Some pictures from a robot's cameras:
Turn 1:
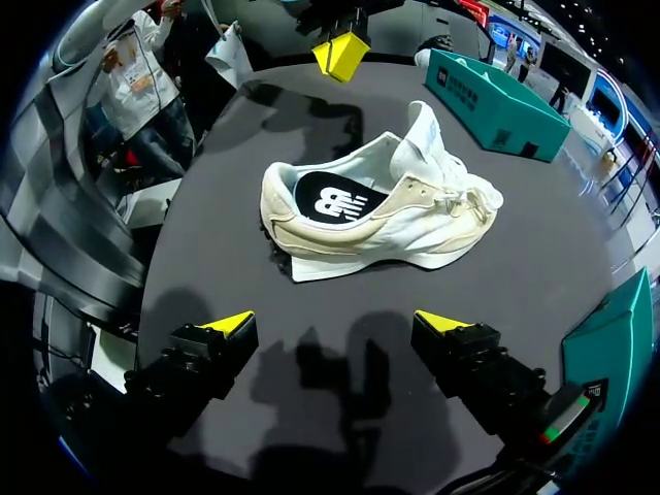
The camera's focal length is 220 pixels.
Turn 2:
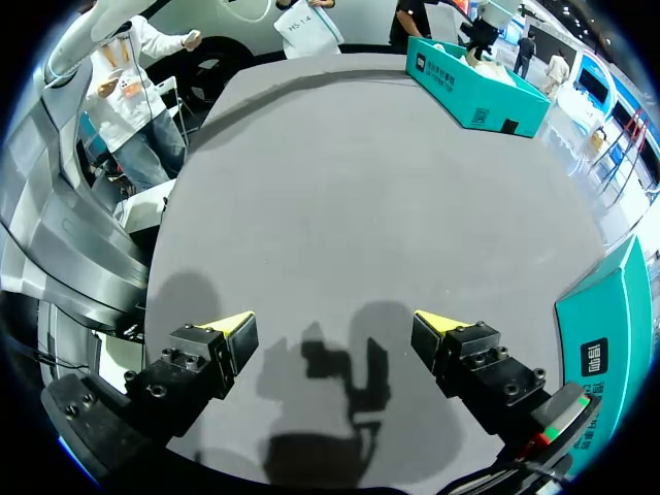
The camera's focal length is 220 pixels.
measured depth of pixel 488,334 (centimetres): 6.4
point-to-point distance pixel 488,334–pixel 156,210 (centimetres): 90.7
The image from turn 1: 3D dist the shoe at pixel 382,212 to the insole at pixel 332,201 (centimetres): 5.4
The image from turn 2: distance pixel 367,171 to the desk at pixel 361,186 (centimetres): 3.2
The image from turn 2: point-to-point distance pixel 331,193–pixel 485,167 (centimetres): 29.5
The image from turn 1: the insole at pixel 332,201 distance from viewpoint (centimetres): 20.1
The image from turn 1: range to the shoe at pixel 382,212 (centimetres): 16.5
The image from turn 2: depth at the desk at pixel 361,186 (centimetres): 30.6
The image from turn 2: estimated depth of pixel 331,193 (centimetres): 30.2
